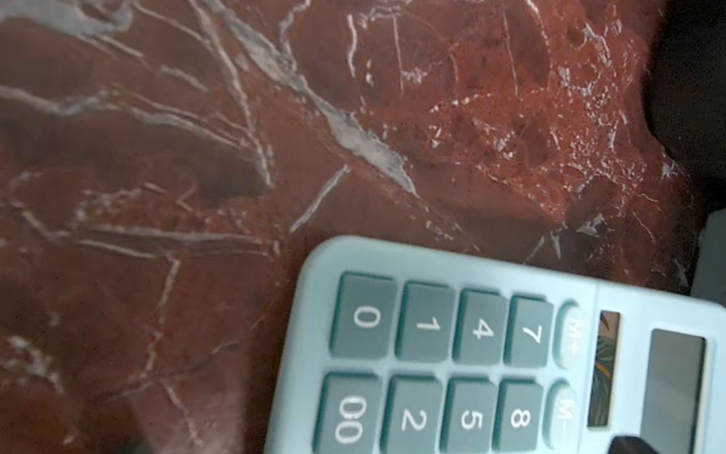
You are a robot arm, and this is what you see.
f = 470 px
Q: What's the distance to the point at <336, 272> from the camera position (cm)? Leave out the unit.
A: 11.1
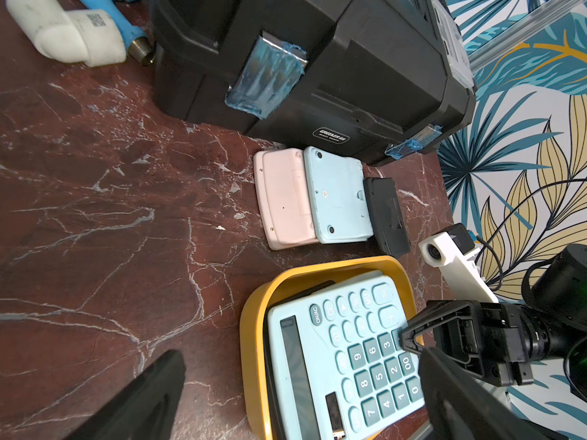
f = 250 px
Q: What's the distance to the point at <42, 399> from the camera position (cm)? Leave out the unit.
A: 17.2
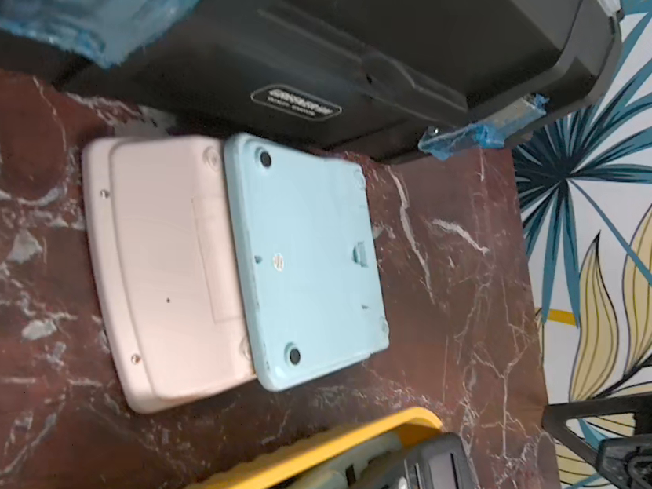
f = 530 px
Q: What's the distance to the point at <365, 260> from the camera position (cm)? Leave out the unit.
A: 32.1
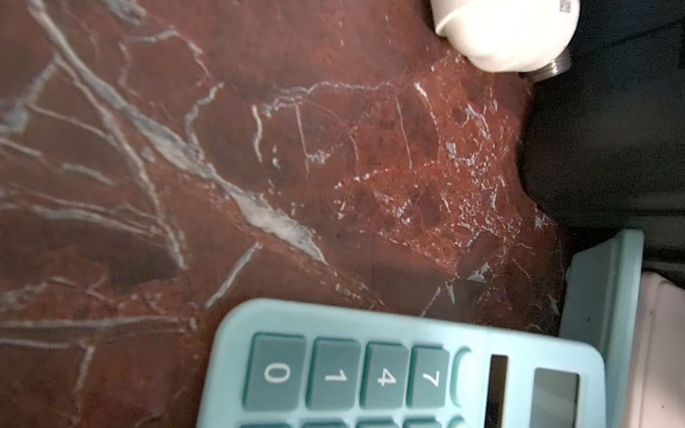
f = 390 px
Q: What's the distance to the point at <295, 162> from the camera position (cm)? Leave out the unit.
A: 12.2
